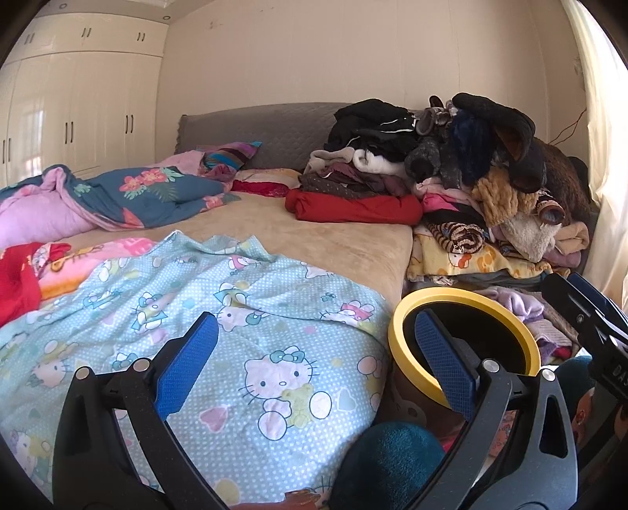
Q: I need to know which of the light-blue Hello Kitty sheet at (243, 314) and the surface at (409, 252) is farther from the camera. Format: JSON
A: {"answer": "surface at (409, 252)"}
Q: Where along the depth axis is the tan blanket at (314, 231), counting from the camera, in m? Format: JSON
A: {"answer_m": 0.78}
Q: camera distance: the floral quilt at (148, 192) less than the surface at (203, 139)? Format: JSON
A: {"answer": true}
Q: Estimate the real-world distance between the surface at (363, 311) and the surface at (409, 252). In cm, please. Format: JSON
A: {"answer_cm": 57}
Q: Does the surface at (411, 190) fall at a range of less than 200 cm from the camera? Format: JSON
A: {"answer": true}
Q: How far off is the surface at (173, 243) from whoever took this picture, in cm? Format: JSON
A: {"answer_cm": 54}
